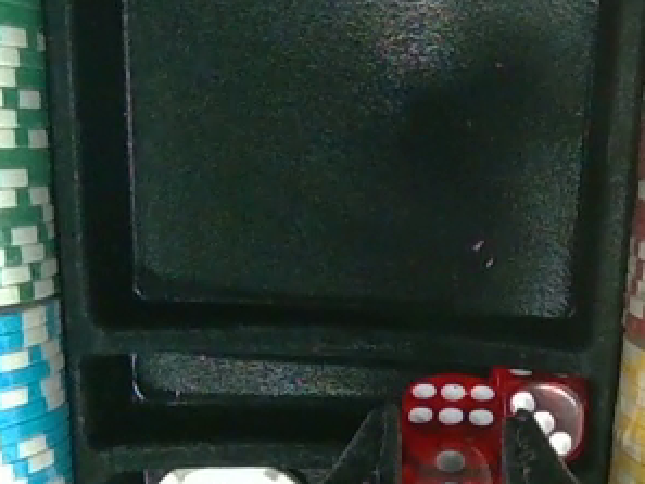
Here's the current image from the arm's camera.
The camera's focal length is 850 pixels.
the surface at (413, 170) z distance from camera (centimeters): 17
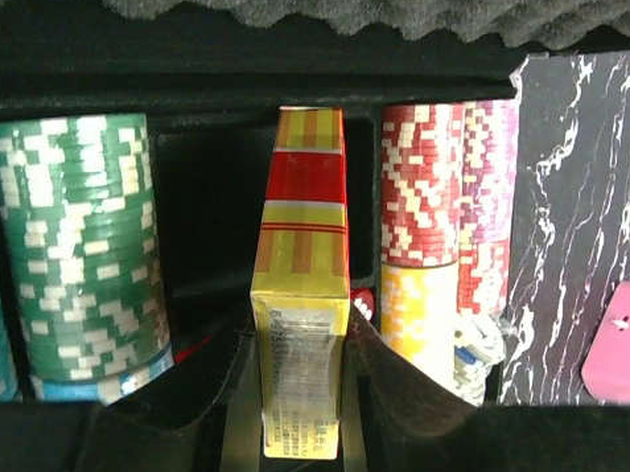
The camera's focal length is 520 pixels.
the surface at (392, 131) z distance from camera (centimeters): 22
